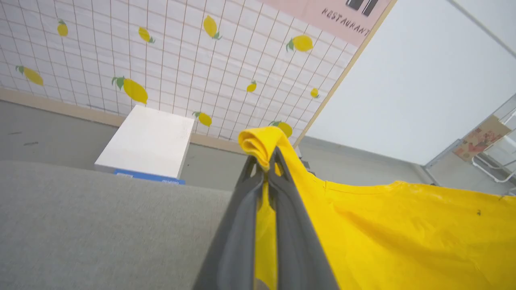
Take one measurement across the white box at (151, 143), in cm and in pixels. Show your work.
Real span ≈ 23.4 cm
Opposite edges: (112, 136), (186, 151)
Span in pixels = sqrt((186 - 112)^2 + (151 - 136)^2) = 76 px
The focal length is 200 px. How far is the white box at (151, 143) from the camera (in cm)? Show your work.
Distance = focal length * real span / span in pixels = 200 * 23.4 / 76 = 61.6 cm
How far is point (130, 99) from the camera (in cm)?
71.9
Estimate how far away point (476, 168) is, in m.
2.155
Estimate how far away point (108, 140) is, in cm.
74.3
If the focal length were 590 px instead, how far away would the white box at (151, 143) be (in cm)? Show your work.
Distance = focal length * real span / span in pixels = 590 * 23.4 / 76 = 181.7 cm
